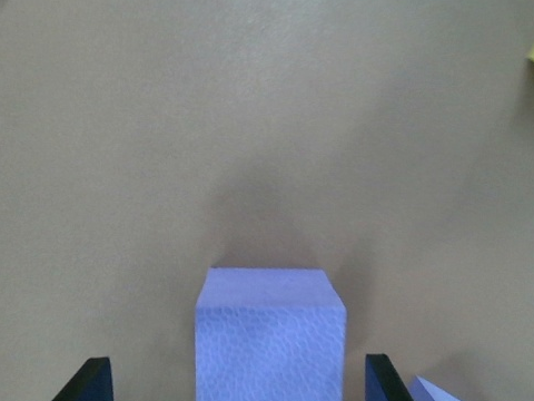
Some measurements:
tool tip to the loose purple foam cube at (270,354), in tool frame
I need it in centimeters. right by 1.2 cm, up by 0.3 cm, forward by 0.1 cm
